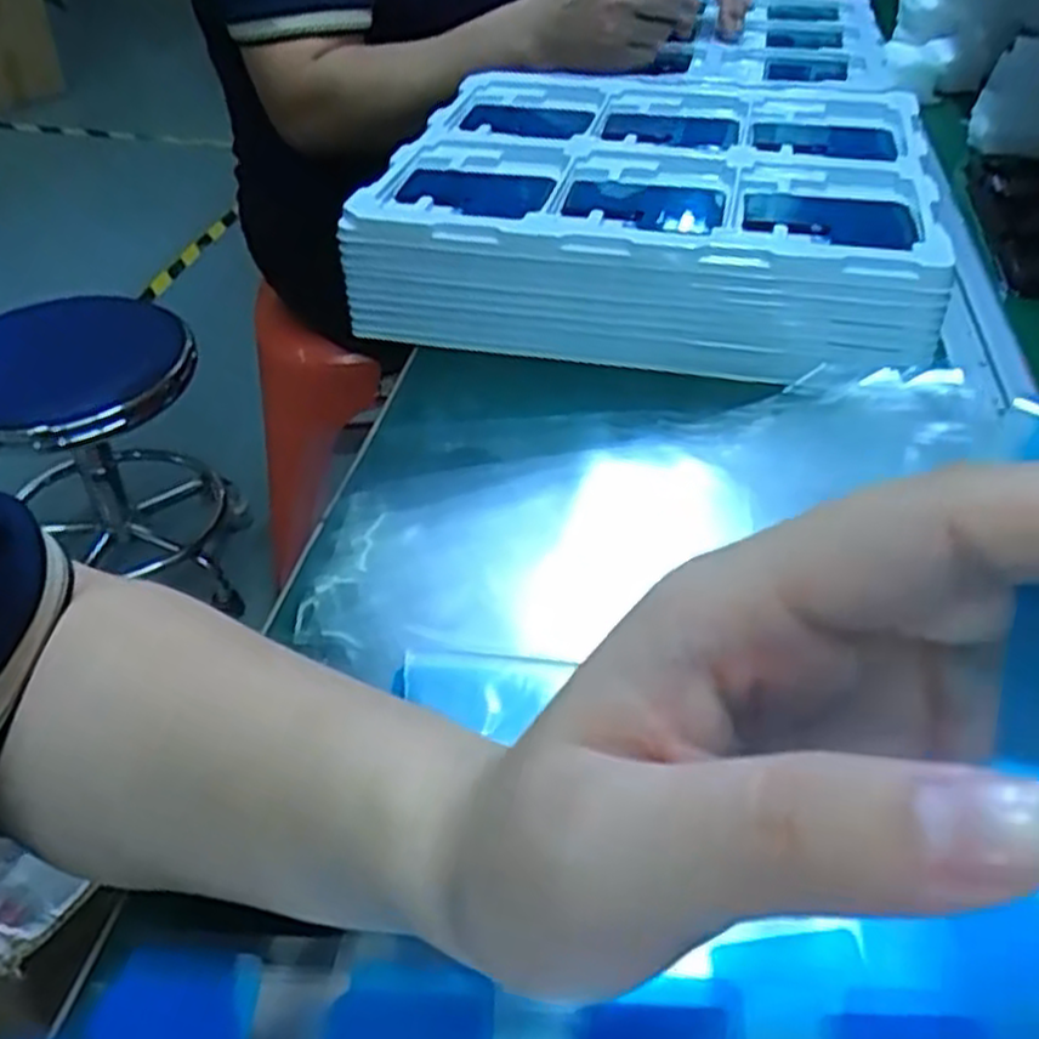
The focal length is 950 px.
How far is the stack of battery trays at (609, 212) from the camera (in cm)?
61.7
